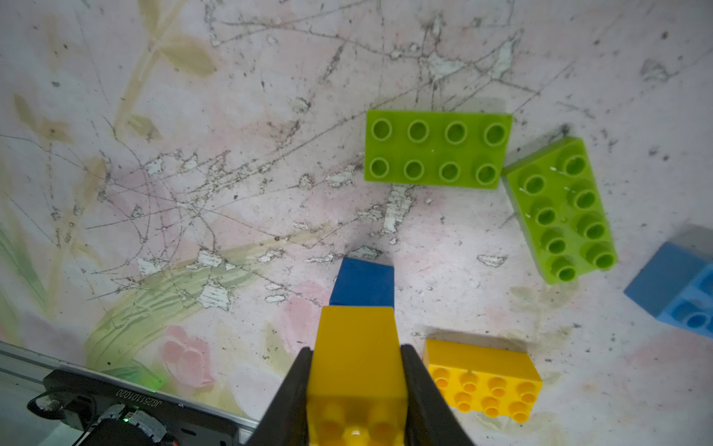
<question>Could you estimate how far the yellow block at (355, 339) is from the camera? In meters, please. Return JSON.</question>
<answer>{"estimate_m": 0.096}</answer>
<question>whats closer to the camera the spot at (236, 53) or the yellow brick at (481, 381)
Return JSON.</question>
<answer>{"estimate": "spot at (236, 53)"}</answer>
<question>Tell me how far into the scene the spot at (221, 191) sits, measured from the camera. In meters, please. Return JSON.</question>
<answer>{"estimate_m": 0.152}</answer>
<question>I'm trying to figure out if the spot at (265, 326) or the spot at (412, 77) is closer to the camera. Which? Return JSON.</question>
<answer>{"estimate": "spot at (412, 77)"}</answer>
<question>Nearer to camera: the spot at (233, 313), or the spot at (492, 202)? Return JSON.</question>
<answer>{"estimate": "spot at (492, 202)"}</answer>
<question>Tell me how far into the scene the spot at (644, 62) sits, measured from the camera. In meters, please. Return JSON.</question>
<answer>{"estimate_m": 0.101}</answer>
